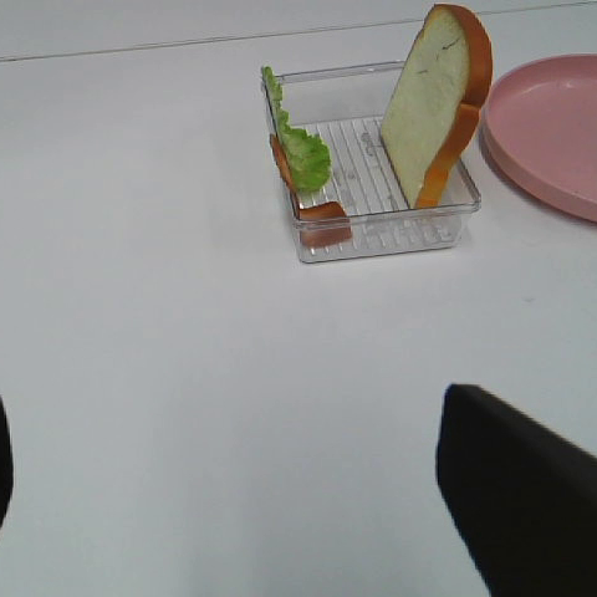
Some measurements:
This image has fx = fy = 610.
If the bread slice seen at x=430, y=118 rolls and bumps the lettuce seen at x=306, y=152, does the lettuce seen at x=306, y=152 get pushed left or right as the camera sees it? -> Left.
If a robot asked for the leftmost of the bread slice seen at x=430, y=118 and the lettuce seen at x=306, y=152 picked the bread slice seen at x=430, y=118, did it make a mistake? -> Yes.
